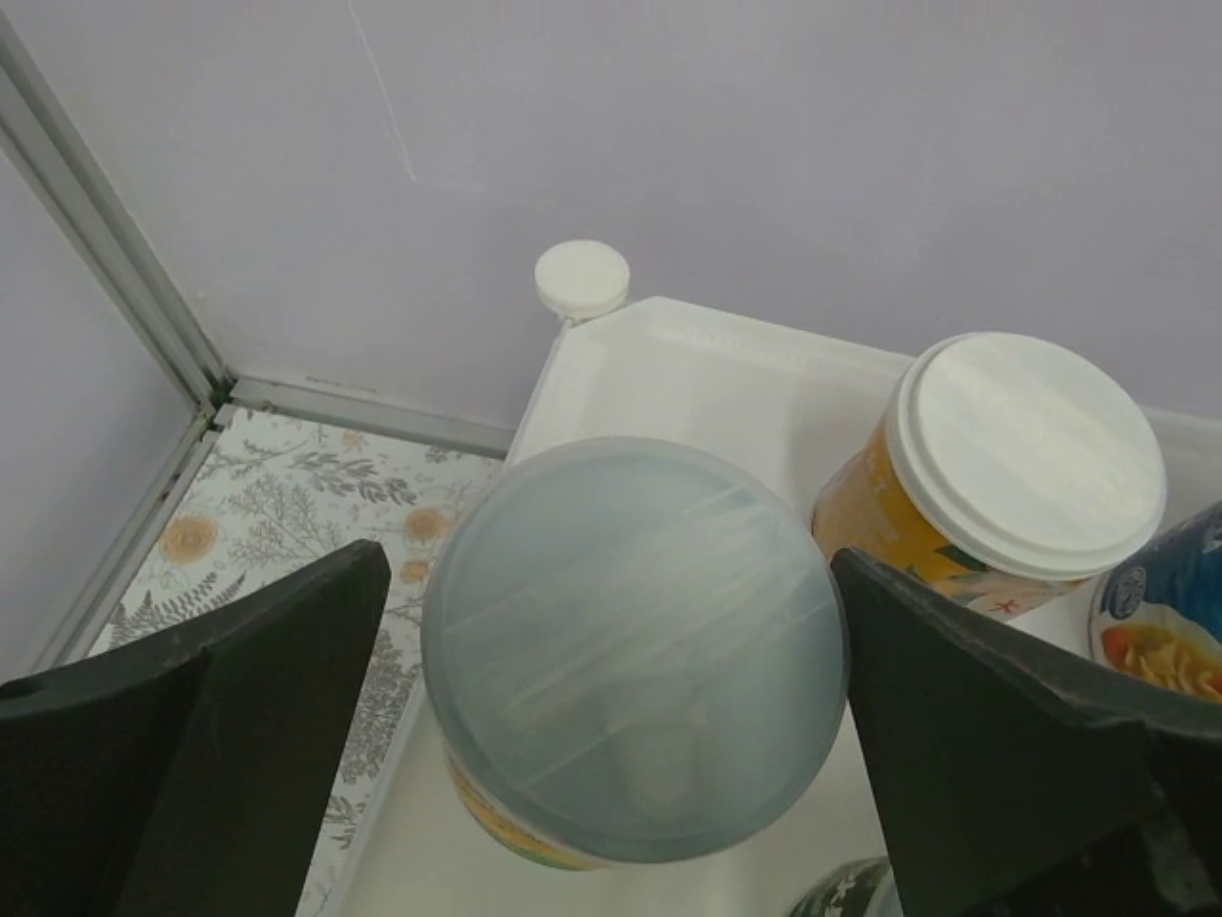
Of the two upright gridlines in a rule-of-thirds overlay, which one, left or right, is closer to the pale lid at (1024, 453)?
right
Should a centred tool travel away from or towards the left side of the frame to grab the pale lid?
away from
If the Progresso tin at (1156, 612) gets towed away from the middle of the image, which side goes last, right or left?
left
